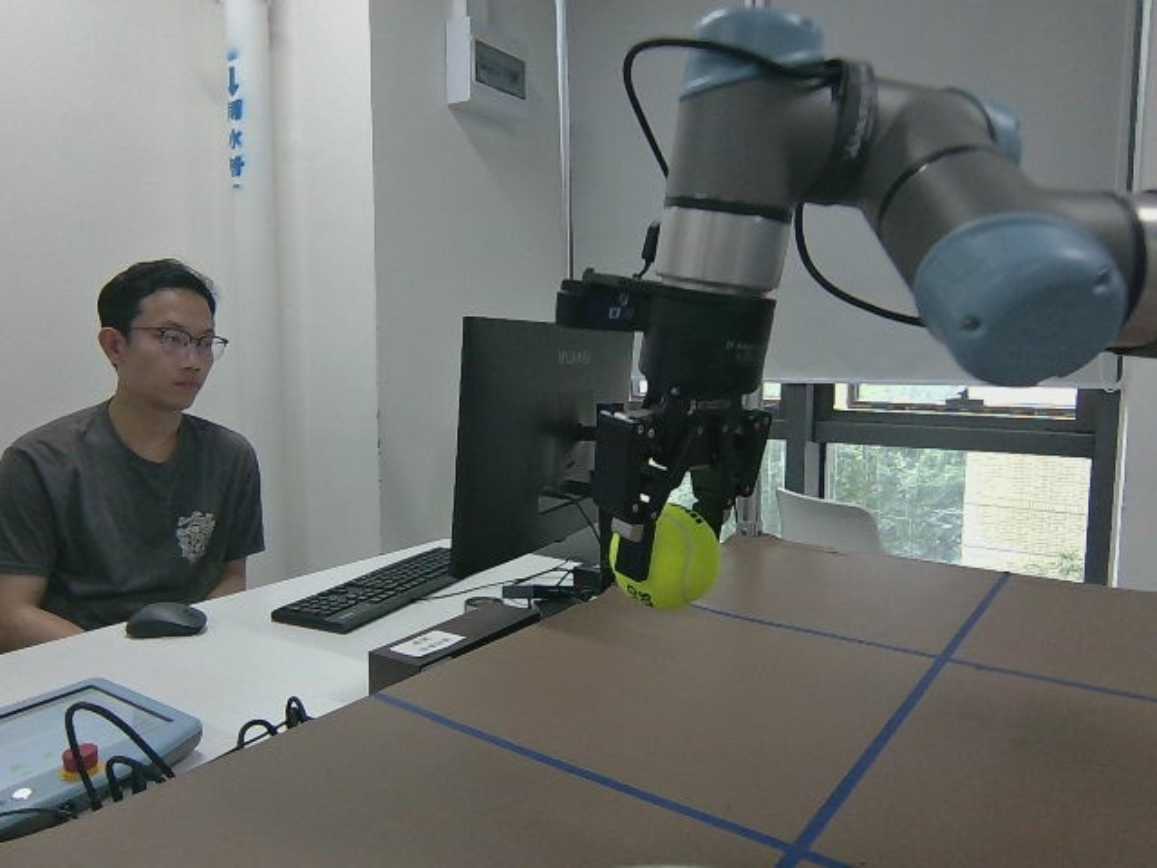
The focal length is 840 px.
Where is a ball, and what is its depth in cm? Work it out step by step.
Location: (684, 556)
Edge pixels: (620, 589), (713, 532)
Size in the image = √((713 − 620)² + (589 − 532)²) = 109 px
Physical size ≈ 6.7 cm
Depth = focal length × physical size ÷ size in the image = 840 × 6.7 ÷ 109 = 51.6 cm
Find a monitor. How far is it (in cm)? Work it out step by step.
Location: (536, 378)
Edge pixels: (536, 551), (548, 322)
Size in the image = √((548 − 536)² + (551 − 322)²) = 229 px
Physical size ≈ 31.9 cm
Depth = focal length × physical size ÷ size in the image = 840 × 31.9 ÷ 229 = 117.0 cm
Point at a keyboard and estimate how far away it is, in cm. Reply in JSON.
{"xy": [358, 601], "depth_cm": 128.1}
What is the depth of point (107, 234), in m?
2.118
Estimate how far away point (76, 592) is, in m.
1.401
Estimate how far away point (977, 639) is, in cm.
89.6
